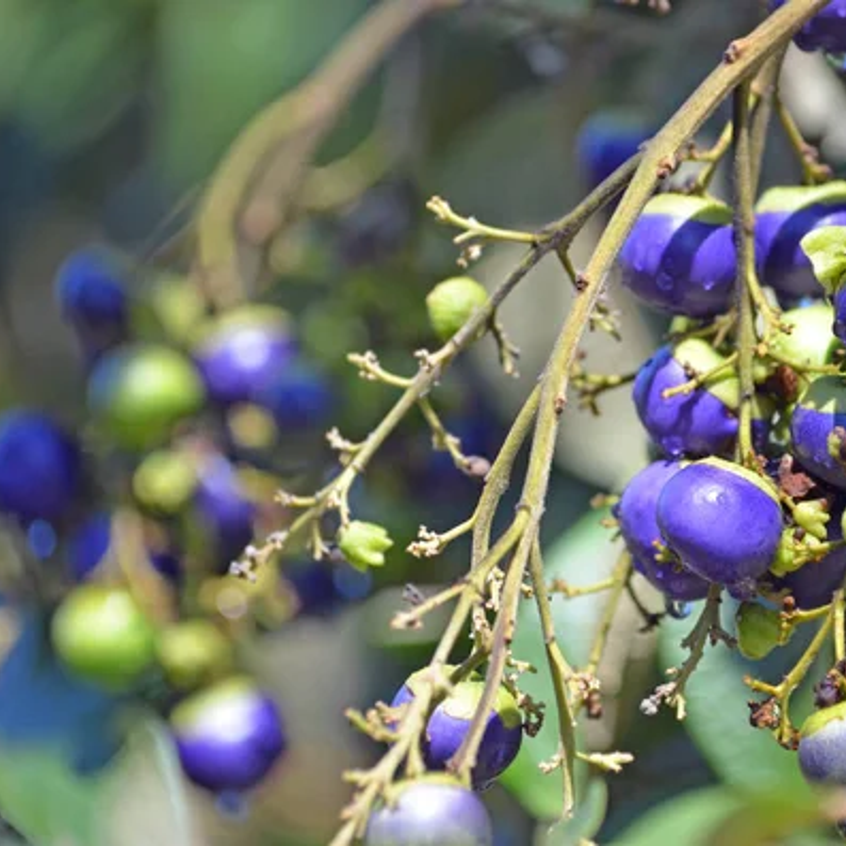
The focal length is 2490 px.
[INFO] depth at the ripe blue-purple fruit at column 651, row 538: 204 mm
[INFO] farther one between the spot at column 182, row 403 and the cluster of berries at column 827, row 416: the spot at column 182, row 403
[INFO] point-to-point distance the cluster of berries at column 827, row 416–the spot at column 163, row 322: 124 mm
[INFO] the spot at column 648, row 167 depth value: 196 mm
